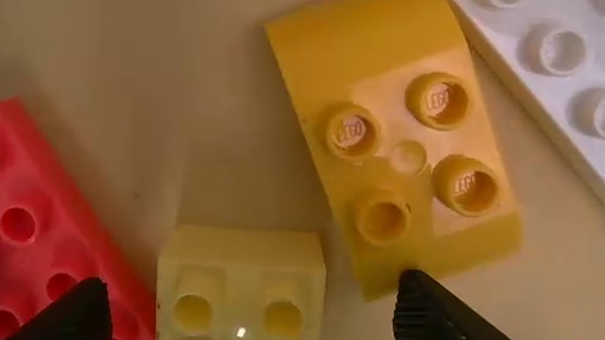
[request] To find the long white block located at (548, 14) in the image after spotting the golden block located at (394, 129), should I look right or left?
[reply] right
[request] If this shot were printed on clear film and looked at from the front, would the long white block located at (548, 14) appear on the right or left of the golden block located at (394, 129)?
[reply] right
[request] If the image were flipped top-to-bottom, would the red block located at (23, 219) lie to the right or left of the pale yellow block located at (239, 321)?
[reply] left
[request] To drag the pale yellow block located at (239, 321) away from the red block located at (23, 219), should I pull it rightward in the picture?
[reply] yes
